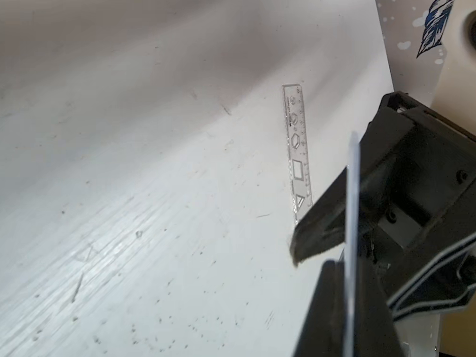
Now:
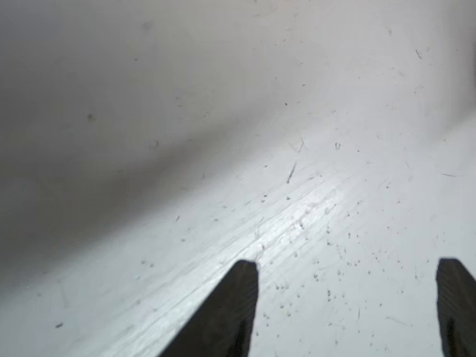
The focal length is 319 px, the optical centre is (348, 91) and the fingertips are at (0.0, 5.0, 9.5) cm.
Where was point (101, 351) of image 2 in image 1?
out of view
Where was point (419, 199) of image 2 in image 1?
[235, 250]
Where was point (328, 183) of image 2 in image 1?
[129, 278]
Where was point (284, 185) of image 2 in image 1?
[68, 305]
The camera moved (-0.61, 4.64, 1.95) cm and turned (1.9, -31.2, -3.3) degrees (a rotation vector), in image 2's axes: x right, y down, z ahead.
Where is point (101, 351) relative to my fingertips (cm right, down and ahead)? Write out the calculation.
In image 1: out of view, so can't triangulate
Depth ≈ 12.6 cm
Right of the camera ≈ -9.8 cm
Down from the camera ≈ 9.7 cm
From the fingertips = (right, down, depth) - fingertips = (-9.8, 9.7, 12.6) - (0.0, 5.0, 9.5) = (-9.8, 4.7, 3.1) cm
Between the fingers? no
